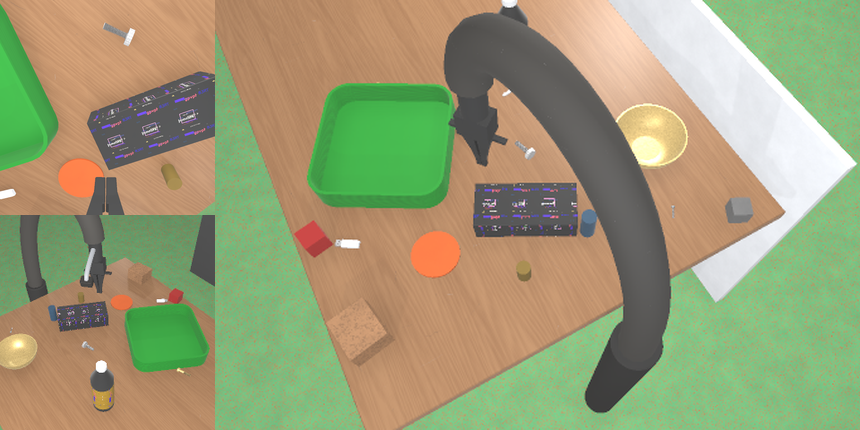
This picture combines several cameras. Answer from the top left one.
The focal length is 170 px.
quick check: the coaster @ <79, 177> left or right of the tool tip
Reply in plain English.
To reach the coaster @ <79, 177>, the hand has to go left.
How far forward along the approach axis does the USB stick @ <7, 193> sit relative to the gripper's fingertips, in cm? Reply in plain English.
Along the gripper's pointing direction, the USB stick @ <7, 193> lies ahead of the fingertips by 16.1 cm.
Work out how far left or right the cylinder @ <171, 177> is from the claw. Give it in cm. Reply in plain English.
Lining my fingers up with the cylinder @ <171, 177> takes a sideways move of 11.3 cm right.
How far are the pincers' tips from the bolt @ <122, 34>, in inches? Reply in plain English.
Straight-line range from the fingertips to the bolt @ <122, 34>: 7.8 in.
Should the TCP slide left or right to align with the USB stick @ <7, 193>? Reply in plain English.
For alignment with the USB stick @ <7, 193>, the direction of travel is left.
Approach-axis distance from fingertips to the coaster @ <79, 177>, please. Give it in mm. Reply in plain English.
Measured along the approach axis, the fingertips are short of the coaster @ <79, 177> by 159 mm.
